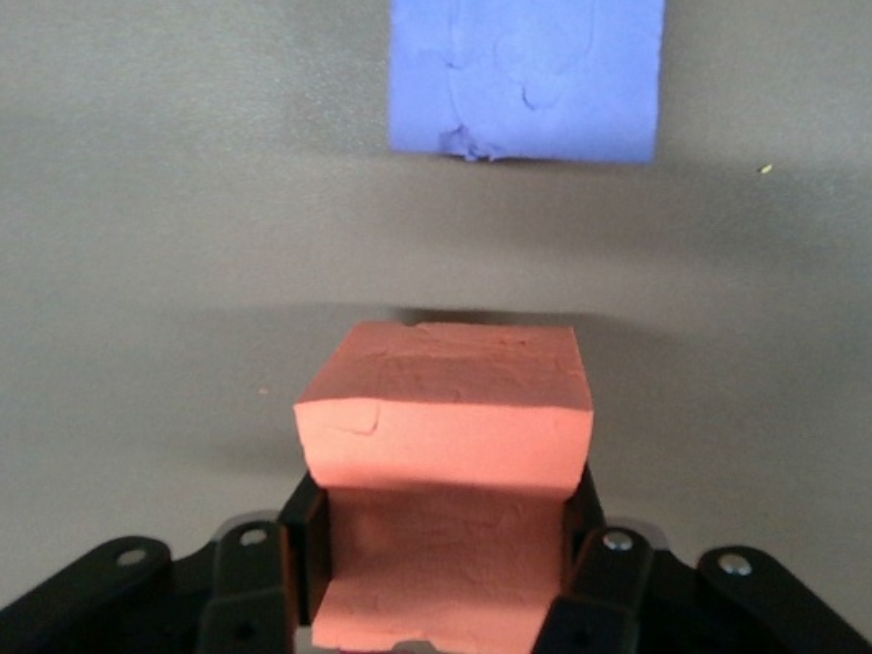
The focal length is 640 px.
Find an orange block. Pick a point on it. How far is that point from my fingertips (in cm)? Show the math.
Where the fingertips would meet: pixel (452, 507), depth ~ 16.4 cm
Orange block: pixel (445, 431), depth ~ 13.0 cm
Ahead = object depth - fingertip depth = 13.0 - 16.4 = -3.4 cm
Right of the fingertips ~ 0.1 cm
Down from the fingertips ~ -2.9 cm
Distance = sqrt(ahead**2 + right**2 + down**2) = sqrt((-3.4)**2 + 0.1**2 + (-2.9)**2) = 4.5 cm
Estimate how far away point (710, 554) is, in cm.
11.2
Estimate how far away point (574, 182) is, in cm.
20.6
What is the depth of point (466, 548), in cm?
13.7
